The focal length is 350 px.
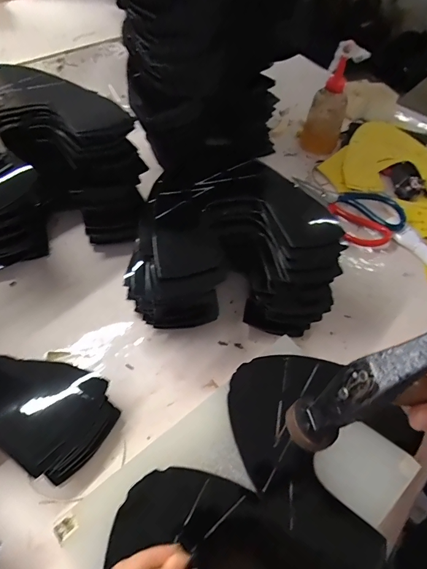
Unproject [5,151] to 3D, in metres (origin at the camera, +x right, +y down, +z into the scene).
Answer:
(-0.206, -0.132, 0.351)

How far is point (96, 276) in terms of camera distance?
1.479 feet

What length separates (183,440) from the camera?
322mm

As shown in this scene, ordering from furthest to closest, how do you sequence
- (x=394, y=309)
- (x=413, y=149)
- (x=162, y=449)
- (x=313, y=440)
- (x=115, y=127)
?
(x=413, y=149), (x=394, y=309), (x=115, y=127), (x=162, y=449), (x=313, y=440)

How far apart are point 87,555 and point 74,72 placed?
67.4cm

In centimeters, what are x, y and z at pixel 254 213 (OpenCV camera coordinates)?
(4.4, -7.6, 37.7)

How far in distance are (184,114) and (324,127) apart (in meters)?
0.269

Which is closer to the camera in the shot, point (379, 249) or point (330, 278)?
point (330, 278)

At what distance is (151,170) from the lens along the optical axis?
56.7 centimetres

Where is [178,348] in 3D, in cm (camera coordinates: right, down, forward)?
(-3.8, 7.1, 39.2)

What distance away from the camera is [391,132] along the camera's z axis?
62.3 cm

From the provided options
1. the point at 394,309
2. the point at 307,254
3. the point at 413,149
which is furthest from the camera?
the point at 413,149

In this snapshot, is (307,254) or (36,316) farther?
(36,316)

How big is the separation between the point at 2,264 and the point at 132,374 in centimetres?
21.5

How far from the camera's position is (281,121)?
68.7 cm

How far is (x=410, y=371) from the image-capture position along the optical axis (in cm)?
18.2

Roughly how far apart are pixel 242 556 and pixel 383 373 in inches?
11.02

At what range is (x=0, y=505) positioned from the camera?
296mm

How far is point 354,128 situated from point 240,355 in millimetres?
483

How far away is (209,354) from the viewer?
392mm

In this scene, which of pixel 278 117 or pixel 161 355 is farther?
pixel 278 117

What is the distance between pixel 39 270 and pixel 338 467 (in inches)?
15.68

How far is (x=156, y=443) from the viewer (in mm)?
320
